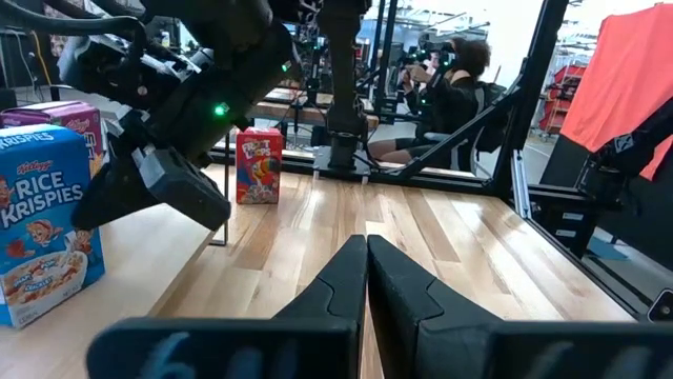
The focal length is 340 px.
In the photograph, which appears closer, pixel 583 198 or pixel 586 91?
pixel 583 198

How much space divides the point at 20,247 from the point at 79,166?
2.50 inches

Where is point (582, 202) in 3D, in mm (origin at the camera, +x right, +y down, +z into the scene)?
(559, 24, 774)

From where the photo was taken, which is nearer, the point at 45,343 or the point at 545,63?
the point at 45,343

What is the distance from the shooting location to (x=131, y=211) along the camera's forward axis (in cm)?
26.4

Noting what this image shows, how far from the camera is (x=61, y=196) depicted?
0.24 meters

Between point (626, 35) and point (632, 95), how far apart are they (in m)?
0.54

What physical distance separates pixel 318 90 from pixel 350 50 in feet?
5.12

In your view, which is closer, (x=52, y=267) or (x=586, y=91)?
(x=52, y=267)

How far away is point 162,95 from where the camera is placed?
0.773ft

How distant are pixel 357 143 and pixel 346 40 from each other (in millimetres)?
249

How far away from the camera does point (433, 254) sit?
0.49 meters

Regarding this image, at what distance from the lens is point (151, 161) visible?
0.676 feet

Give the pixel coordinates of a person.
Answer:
(452, 90)

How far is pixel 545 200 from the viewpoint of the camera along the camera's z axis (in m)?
0.78

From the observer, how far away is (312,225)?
1.753 ft

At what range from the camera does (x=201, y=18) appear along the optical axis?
0.19m

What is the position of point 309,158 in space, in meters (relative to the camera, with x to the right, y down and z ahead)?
(-0.070, -0.081, 0.823)
